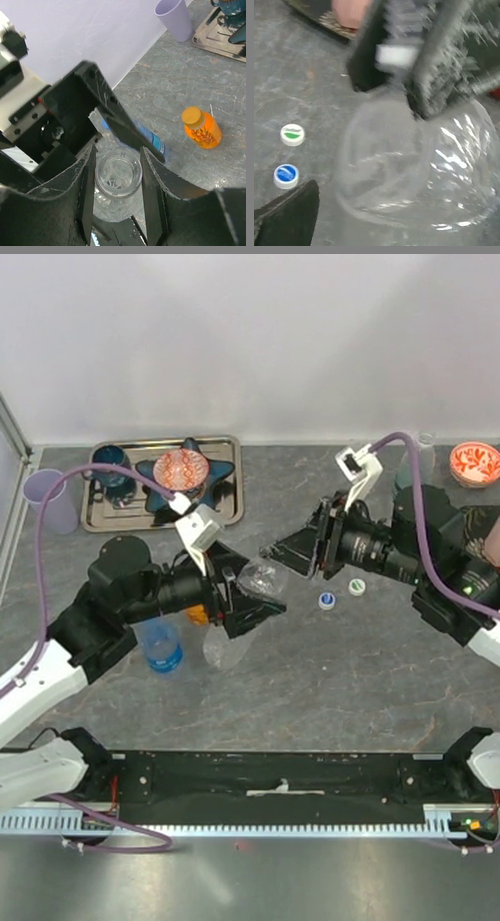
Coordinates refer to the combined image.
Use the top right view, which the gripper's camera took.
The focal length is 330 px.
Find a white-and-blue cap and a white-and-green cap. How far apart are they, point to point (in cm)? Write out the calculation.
White-and-blue cap: pixel (286, 174), depth ≈ 42.6 cm
White-and-green cap: pixel (292, 135), depth ≈ 46.4 cm
Difference in the image plane ≈ 5.2 cm
Depth difference = 46.4 - 42.6 = 3.8 cm
Distance = √(difference in the image plane² + depth difference²) = √(5.2² + 3.8²) = 6.4 cm
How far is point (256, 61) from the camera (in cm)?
53.2
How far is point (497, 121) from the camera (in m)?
0.639
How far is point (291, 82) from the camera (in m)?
0.530
